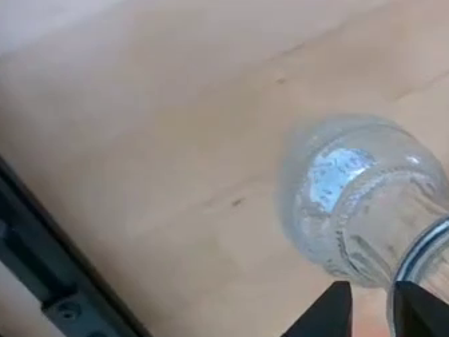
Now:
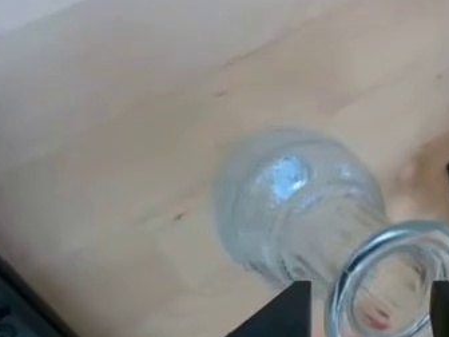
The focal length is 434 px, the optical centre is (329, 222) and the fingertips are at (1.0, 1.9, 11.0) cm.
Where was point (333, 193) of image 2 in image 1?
[396, 178]
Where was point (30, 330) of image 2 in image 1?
[93, 309]
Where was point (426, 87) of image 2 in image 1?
out of view
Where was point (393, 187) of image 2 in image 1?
out of view
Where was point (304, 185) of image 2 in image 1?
[366, 169]
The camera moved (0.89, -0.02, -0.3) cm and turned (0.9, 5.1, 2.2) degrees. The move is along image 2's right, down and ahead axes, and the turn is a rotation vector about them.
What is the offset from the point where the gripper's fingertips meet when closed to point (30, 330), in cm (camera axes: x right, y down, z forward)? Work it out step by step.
Match in image 1: (93, 309)
Lens distortion: small, but the point shifts too little to triangulate reliably
Depth: about 19.5 cm
Right of the camera: about -13.6 cm
Down from the camera: about 5.0 cm
From the fingertips = (right, down, depth) - fingertips = (-13.6, 5.0, 19.5) - (1.0, 1.9, 11.0) = (-14.6, 3.1, 8.5) cm
Between the fingers? no
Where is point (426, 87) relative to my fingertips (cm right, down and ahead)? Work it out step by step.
Match in image 1: out of view, so can't triangulate
Depth: about 26.3 cm
Right of the camera = (x - centre x) * depth / focal length = (426 - 329) * 26.3 / 434 = 5.9 cm
Down from the camera = (y - centre y) * depth / focal length = (87 - 222) * 26.3 / 434 = -8.2 cm
From the fingertips = (right, down, depth) - fingertips = (5.9, -8.2, 26.3) - (1.0, 1.9, 11.0) = (4.9, -10.1, 15.3) cm
Between the fingers? no
